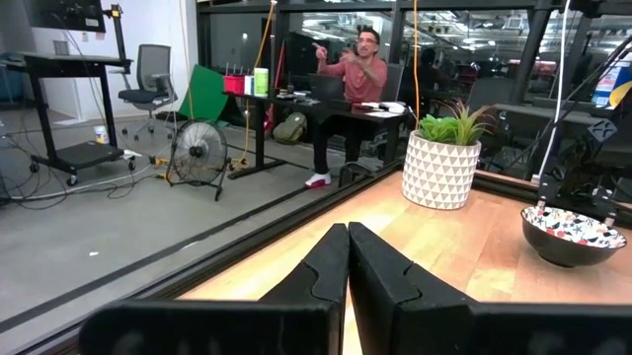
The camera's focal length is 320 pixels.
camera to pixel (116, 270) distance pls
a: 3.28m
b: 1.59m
b

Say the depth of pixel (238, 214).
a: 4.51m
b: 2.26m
b

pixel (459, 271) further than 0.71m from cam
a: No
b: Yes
a

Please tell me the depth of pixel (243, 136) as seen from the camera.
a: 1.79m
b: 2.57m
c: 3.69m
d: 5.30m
c

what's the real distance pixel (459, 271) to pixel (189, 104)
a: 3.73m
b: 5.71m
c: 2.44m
a

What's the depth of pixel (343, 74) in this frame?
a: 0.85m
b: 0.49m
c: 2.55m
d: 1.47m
c

